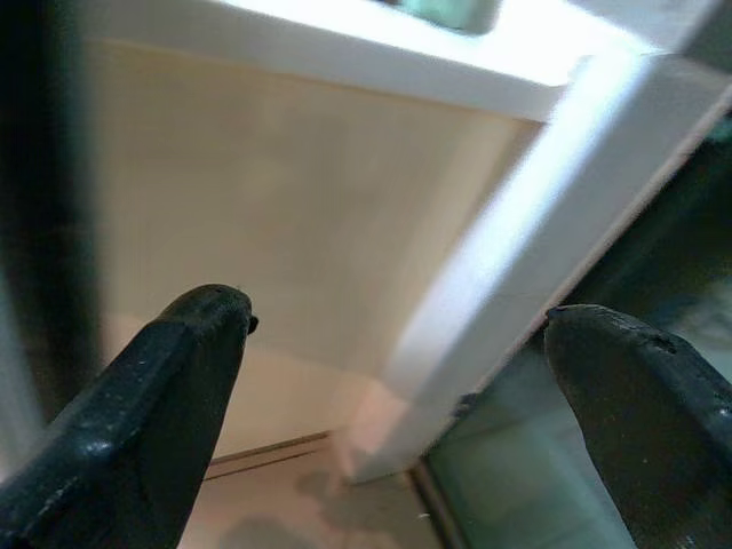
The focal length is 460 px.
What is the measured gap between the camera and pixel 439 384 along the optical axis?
2.334 ft

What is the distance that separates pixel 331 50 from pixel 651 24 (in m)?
0.285

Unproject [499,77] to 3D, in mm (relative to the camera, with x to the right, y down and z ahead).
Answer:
(118, -170, 410)

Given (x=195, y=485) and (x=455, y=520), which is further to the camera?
(x=455, y=520)

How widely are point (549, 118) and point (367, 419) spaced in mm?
578

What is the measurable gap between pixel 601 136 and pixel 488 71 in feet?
0.406

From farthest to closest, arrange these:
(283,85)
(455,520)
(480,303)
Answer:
(455,520)
(480,303)
(283,85)

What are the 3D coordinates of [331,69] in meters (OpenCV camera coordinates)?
(-0.025, -0.141, 0.327)

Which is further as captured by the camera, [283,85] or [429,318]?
[429,318]

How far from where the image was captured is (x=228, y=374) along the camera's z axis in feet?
0.298

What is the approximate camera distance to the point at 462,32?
0.476 metres

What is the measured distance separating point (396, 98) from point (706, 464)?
36.6 centimetres

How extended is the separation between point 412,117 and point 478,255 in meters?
0.210

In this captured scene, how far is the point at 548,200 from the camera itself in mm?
472

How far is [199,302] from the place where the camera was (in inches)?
3.34

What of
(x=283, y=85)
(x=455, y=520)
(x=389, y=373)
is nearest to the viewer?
(x=283, y=85)

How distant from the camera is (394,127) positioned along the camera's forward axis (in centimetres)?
40.9

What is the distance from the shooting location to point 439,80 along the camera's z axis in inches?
14.90

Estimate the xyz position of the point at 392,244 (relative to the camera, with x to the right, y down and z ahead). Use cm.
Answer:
(3.1, -2.9, 53.7)

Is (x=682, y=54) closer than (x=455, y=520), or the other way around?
(x=682, y=54)

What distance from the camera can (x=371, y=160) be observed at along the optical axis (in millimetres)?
428

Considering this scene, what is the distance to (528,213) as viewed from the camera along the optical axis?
0.491m

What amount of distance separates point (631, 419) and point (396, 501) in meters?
0.970
